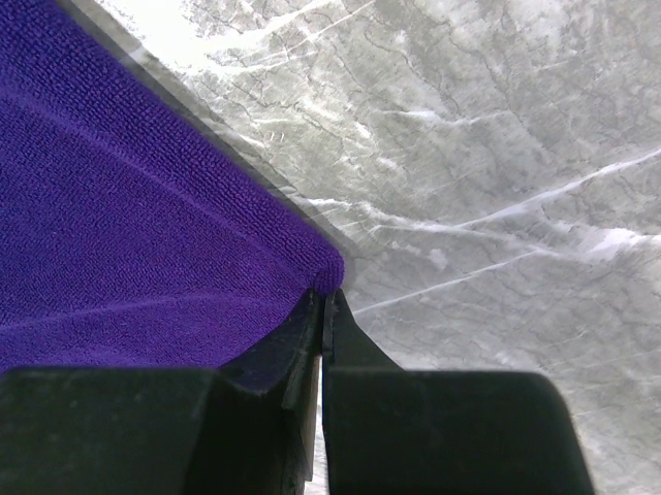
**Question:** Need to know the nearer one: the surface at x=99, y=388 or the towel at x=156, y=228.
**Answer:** the surface at x=99, y=388

